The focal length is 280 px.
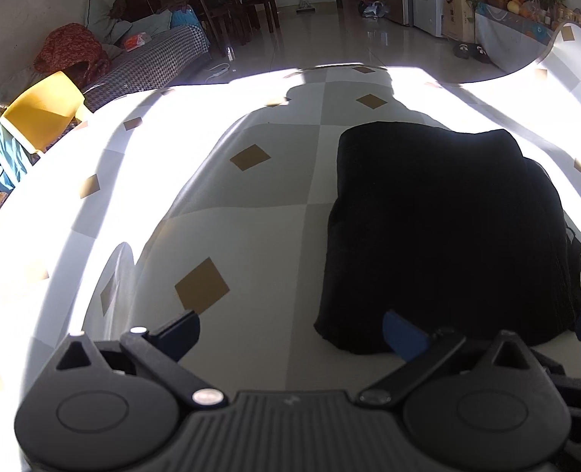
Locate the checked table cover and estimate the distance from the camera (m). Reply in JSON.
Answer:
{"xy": [247, 221], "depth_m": 0.277}

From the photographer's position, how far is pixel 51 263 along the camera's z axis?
317 millimetres

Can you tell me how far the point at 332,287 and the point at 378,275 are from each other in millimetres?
32

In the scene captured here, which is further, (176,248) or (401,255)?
(176,248)

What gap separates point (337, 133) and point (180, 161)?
0.25 metres

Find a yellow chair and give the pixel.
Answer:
[42,107]

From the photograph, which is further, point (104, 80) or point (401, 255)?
point (104, 80)

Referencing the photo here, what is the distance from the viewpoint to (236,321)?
0.21 metres

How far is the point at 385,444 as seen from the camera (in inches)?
1.65

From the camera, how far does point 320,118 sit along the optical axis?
0.42 m

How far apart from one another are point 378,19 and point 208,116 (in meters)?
3.10

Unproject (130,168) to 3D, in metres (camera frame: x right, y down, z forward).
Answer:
(-0.290, -0.124, 0.446)

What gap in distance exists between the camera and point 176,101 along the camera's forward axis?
1.942 ft

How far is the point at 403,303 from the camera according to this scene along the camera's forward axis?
15.9cm

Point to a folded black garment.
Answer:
(449, 228)

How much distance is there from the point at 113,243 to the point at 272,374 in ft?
1.01

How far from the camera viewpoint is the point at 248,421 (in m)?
0.05

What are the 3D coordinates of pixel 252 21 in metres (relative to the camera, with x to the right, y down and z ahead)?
(-0.369, -2.078, 2.150)

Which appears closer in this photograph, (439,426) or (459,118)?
(439,426)

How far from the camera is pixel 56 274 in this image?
1.026 feet
